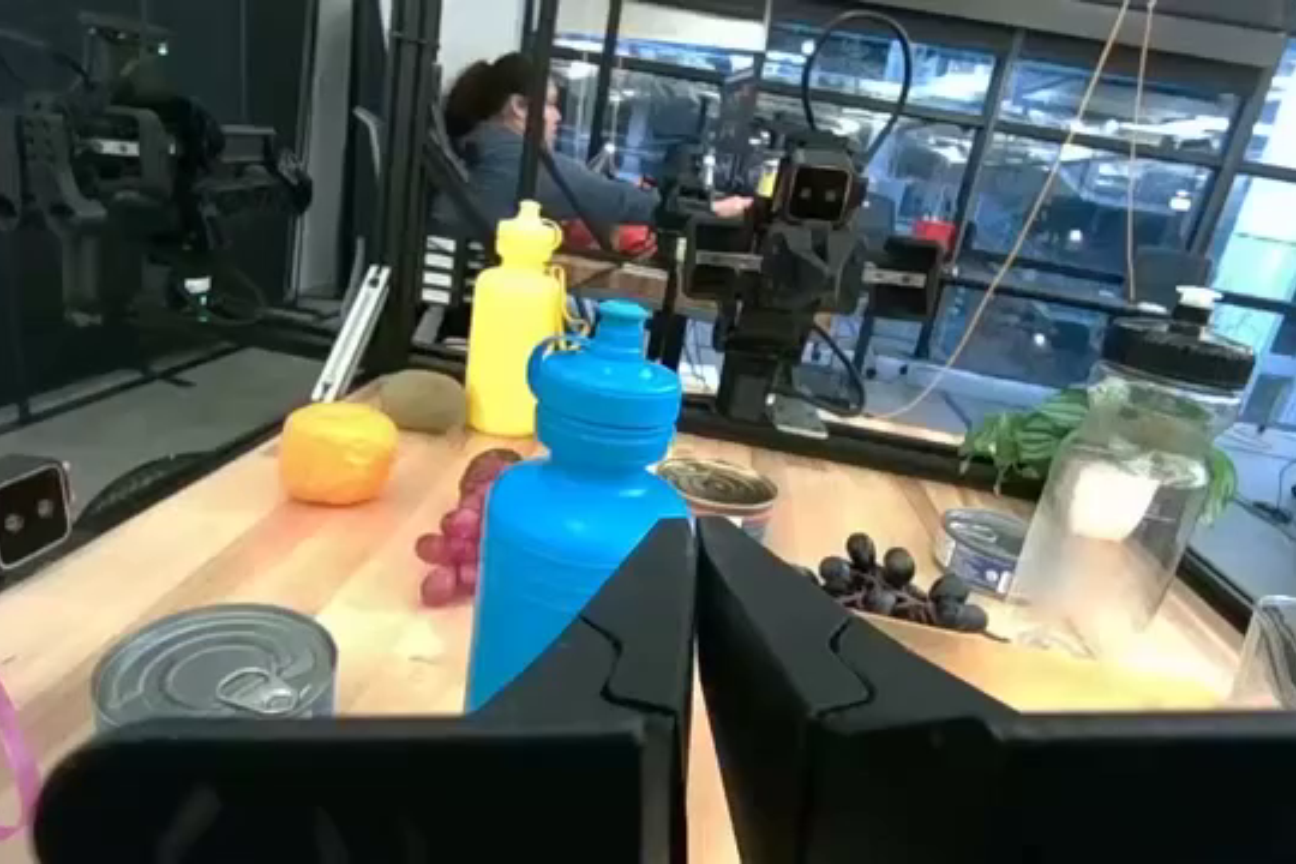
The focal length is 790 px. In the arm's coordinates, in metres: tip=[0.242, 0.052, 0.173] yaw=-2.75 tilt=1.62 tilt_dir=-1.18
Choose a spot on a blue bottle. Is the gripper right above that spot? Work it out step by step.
Blue bottle: pixel (577, 502)
Spot straight below the gripper: below the image
Error right in the image ≈ -0.021 m
Error up in the image ≈ 0.106 m
Image right, in the arm's axes = (cos(yaw), sin(yaw)) = (cos(-2.75), sin(-2.75)) = (-0.924, -0.382)
Image up, in the arm's axes = (-sin(yaw), cos(yaw)) = (0.382, -0.924)
Move = error right · image right + error up · image up = -0.021 · (-0.924, -0.382) + 0.106 · (0.382, -0.924) = (0.060, -0.090) m
Target = tip + move = (0.242, 0.052) + (0.060, -0.090) = (0.302, -0.038) m
Length of the move = √(0.060² + (-0.090)²) = 0.108 m
Lined up (within 0.02 m)? 0.108 ≥ 0.02, so no
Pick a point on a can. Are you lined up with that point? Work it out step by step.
Can: pixel (224, 661)
Spot straight below the gripper: below the image
Error right in the image ≈ -0.155 m
Error up in the image ≈ 0.168 m
Image right, in the arm's axes = (cos(yaw), sin(yaw)) = (cos(-2.75), sin(-2.75)) = (-0.924, -0.382)
Image up, in the arm's axes = (-sin(yaw), cos(yaw)) = (0.382, -0.924)
Move = error right · image right + error up · image up = -0.155 · (-0.924, -0.382) + 0.168 · (0.382, -0.924) = (0.207, -0.096) m
Target = tip + move = (0.242, 0.052) + (0.207, -0.096) = (0.449, -0.044) m
Length of the move = √(0.207² + (-0.096)²) = 0.228 m
Lined up (within 0.02 m)? 0.228 ≥ 0.02, so no
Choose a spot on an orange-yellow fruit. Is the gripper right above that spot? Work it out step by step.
Orange-yellow fruit: pixel (337, 433)
Spot straight below the gripper: below the image
Error right in the image ≈ -0.182 m
Error up in the image ≈ 0.368 m
Image right, in the arm's axes = (cos(yaw), sin(yaw)) = (cos(-2.75), sin(-2.75)) = (-0.924, -0.382)
Image up, in the arm's axes = (-sin(yaw), cos(yaw)) = (0.382, -0.924)
Move = error right · image right + error up · image up = -0.182 · (-0.924, -0.382) + 0.368 · (0.382, -0.924) = (0.309, -0.271) m
Target = tip + move = (0.242, 0.052) + (0.309, -0.271) = (0.551, -0.219) m
Length of the move = √(0.309² + (-0.271)²) = 0.411 m
Lined up (within 0.02 m)? 0.411 ≥ 0.02, so no
